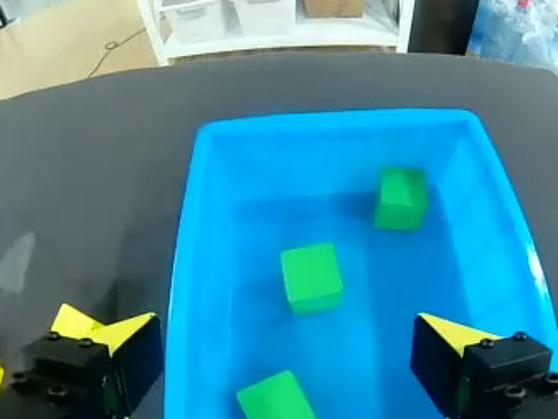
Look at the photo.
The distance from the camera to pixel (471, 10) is 1.199 m.
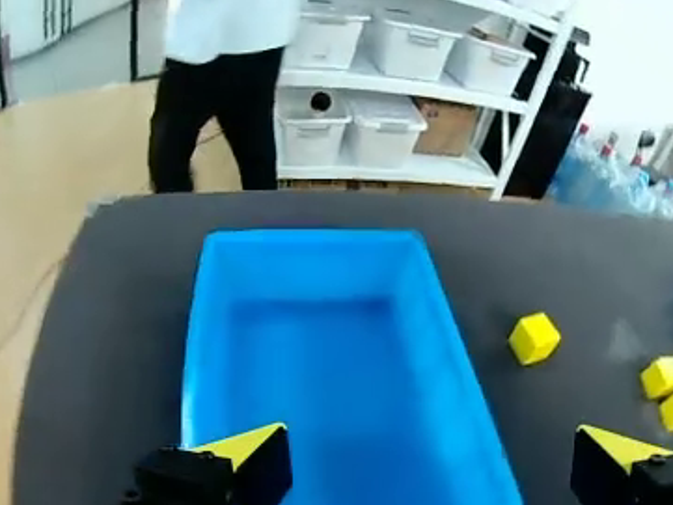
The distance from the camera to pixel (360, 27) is 1.245 m.
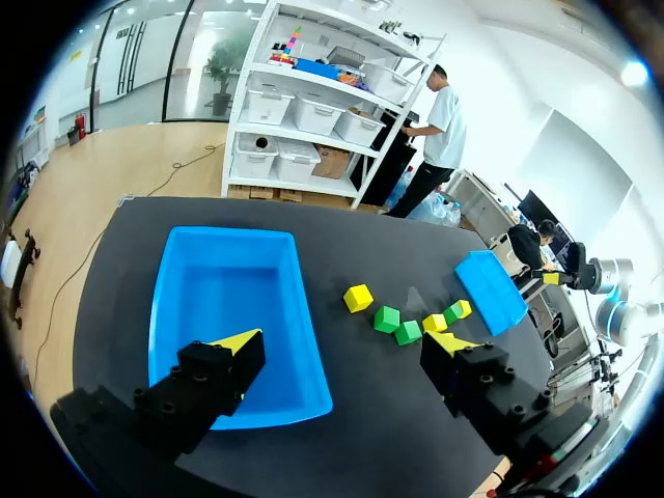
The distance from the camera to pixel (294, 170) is 1.470 m.
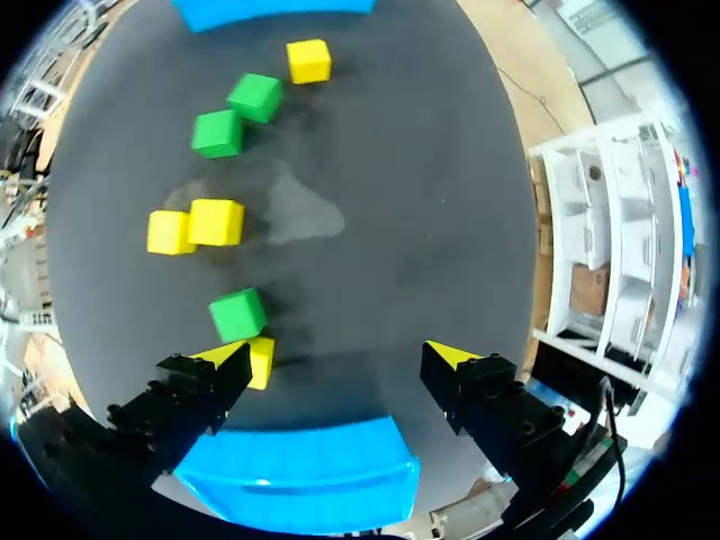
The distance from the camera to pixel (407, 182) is 0.176 m.
